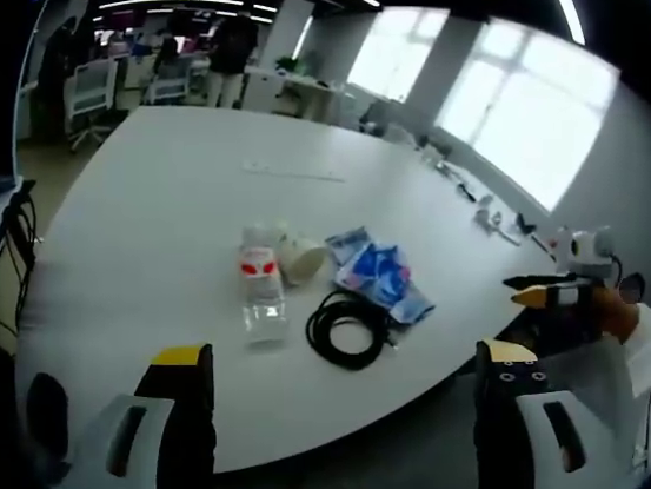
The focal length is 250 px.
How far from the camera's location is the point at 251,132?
0.790 meters

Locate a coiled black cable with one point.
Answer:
[350,329]

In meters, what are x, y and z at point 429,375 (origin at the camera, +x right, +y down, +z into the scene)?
(0.156, 0.201, 0.321)

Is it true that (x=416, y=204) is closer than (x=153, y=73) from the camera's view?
Yes

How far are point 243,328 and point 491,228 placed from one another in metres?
1.050

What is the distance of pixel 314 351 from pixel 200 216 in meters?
0.307

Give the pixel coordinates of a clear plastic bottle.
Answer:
(261, 285)

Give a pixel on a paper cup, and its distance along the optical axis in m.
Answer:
[303,258], 0.347 m

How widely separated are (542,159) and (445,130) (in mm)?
1189

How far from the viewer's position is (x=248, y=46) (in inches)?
74.76

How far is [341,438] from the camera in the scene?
0.225 metres

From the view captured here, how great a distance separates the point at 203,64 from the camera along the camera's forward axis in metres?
2.231

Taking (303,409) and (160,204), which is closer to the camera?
(303,409)

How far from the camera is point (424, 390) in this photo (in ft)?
0.978

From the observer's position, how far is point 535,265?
86.1cm

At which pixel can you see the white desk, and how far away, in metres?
[159,220], 0.369 metres

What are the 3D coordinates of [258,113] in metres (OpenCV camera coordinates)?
(-0.312, -0.593, 1.002)

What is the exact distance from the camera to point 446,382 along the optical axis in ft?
1.044

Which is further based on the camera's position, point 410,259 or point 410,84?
point 410,84

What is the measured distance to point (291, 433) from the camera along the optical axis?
21.4cm

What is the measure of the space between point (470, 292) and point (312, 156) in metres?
0.627
